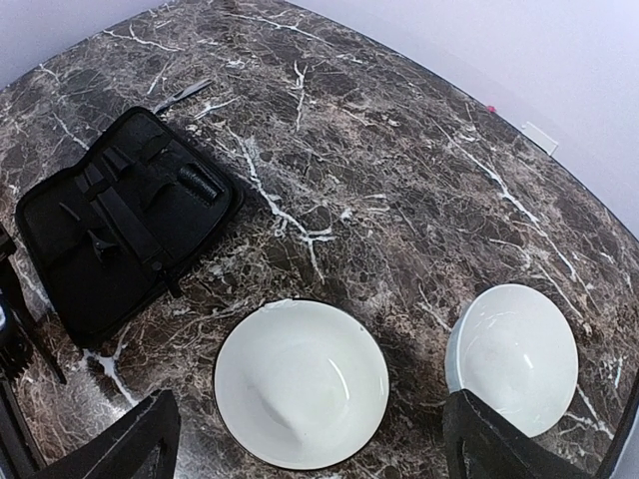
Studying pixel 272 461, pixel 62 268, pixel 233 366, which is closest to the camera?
pixel 272 461

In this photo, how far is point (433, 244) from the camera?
0.328 metres

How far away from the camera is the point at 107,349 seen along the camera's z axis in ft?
0.838

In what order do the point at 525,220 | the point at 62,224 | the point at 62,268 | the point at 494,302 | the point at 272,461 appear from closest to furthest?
the point at 272,461, the point at 494,302, the point at 62,268, the point at 62,224, the point at 525,220

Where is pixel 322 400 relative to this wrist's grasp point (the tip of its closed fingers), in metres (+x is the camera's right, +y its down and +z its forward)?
(0.009, 0.066, 0.139)

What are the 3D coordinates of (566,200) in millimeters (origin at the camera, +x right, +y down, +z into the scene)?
(351, -55, 377)

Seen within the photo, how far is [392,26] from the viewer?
525mm

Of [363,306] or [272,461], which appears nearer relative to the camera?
[272,461]

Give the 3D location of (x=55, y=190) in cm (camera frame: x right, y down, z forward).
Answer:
(-30.3, -6.0, 32.6)

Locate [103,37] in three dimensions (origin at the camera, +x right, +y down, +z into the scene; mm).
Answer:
(-444, -435, 552)

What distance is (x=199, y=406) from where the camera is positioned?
0.240m

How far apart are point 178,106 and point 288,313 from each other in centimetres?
34.4

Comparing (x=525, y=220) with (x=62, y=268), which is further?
(x=525, y=220)

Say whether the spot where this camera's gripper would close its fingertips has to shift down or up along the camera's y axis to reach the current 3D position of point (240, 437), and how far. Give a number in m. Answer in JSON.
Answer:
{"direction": "down", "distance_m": 0.065}

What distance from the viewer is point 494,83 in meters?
0.455

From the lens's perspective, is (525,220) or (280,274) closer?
(280,274)

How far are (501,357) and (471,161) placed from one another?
251 millimetres

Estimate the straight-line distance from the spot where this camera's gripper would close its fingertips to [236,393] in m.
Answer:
0.117

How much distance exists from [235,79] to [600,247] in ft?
1.850

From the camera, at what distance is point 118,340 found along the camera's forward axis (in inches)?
10.27

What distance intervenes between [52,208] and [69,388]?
201 millimetres

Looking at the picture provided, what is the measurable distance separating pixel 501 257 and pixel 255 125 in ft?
1.064

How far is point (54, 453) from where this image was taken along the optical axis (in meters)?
0.199

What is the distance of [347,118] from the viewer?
41.8 cm

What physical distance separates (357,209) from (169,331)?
21.6cm

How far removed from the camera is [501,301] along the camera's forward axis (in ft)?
0.784

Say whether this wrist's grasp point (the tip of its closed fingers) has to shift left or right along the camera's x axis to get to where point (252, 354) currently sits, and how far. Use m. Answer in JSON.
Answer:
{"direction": "left", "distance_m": 0.040}
